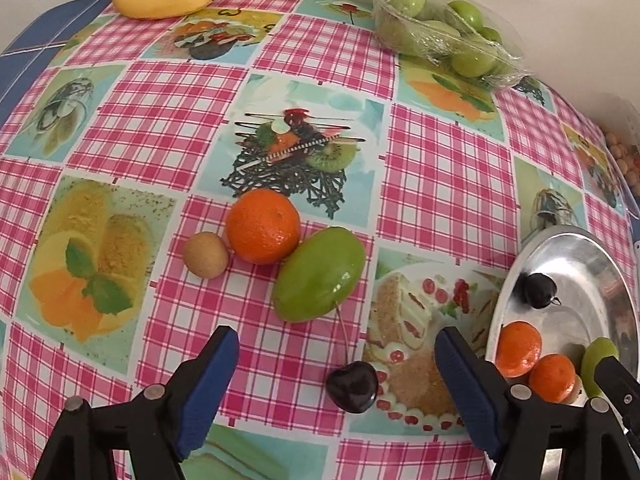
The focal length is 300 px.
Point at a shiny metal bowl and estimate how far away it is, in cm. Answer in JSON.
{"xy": [593, 295], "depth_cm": 21.2}
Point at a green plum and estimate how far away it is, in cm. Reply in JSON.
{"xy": [324, 268], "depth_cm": 14.6}
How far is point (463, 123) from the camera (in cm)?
24.1
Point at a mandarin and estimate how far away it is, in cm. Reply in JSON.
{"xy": [263, 221], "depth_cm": 14.6}
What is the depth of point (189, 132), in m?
0.19
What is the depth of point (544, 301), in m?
0.18
